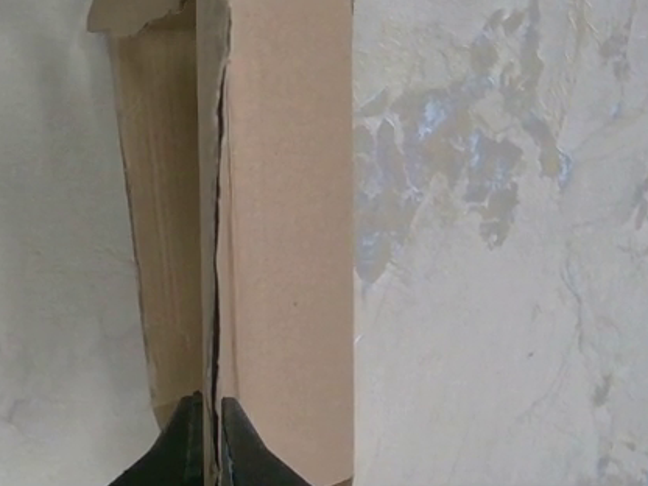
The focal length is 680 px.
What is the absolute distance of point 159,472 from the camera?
0.090 m

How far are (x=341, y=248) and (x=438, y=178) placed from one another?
0.555 ft

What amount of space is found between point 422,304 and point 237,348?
195 millimetres

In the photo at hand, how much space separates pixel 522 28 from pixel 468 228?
10.9 centimetres

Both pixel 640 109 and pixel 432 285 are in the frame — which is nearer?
pixel 432 285

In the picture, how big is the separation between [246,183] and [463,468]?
297 millimetres

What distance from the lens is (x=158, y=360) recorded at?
0.308m

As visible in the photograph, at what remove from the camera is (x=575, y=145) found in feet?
1.373

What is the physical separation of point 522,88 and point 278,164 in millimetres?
231

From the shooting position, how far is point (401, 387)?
1.277 feet

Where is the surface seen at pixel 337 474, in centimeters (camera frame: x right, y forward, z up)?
(0.4, 23.6, -8.1)

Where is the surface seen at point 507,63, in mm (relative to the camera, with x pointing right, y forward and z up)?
(95, 380, 95)

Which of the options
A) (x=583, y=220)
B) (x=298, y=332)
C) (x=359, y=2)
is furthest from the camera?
(x=583, y=220)

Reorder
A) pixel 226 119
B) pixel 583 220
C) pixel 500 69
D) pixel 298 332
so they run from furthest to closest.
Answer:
pixel 583 220 > pixel 500 69 > pixel 298 332 > pixel 226 119

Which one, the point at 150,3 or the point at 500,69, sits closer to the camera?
the point at 150,3

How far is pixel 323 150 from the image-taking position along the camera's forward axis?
20.8 cm

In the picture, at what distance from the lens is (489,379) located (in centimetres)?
42.3

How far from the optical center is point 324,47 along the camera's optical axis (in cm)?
20.3

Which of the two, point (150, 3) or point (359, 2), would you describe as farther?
point (359, 2)

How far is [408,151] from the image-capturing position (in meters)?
0.360

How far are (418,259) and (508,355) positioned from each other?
0.098 meters

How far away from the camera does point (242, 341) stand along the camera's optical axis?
0.681ft

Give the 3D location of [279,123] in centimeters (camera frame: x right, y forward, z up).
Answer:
(-1.4, 20.0, 3.5)
